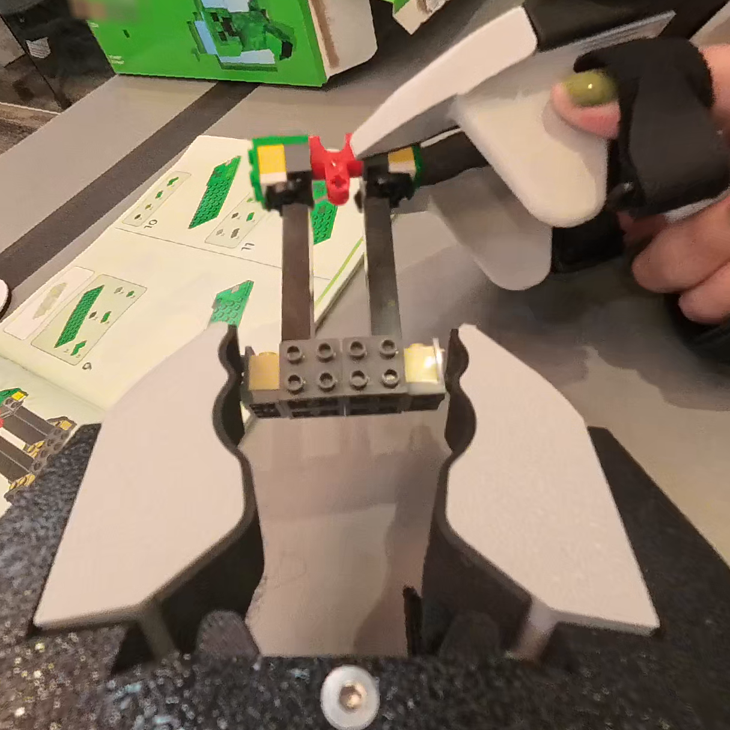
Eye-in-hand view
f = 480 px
- Report the point-to-point distance between pixel (215, 62) and the table seen at (705, 471). Answer in centimetres. A rough figure will do. Write numbers in words.
- Forty-two centimetres.
- Report the point-to-point distance between pixel (279, 661) and pixel (610, 322). Answer in centimetres. A rough figure will do. Write numbers in words.
- Eighteen centimetres.
- Report the point-to-point distance between pixel (209, 640) and pixel (249, 450). Answer in centimetres. A rough figure will do. Write numbers in words.
- Thirteen centimetres.
- Report the point-to-point distance between pixel (692, 304) and pixel (237, 56). Answer in centimetres. A rough figure will do. Write numbers in words.
- Thirty-six centimetres.
- For pixel (249, 450) and the table seen at (705, 471), which is farther from the camera?
- Pixel (249, 450).
- For pixel (692, 304) and pixel (209, 640), whose distance to the camera is larger?
- Pixel (692, 304).
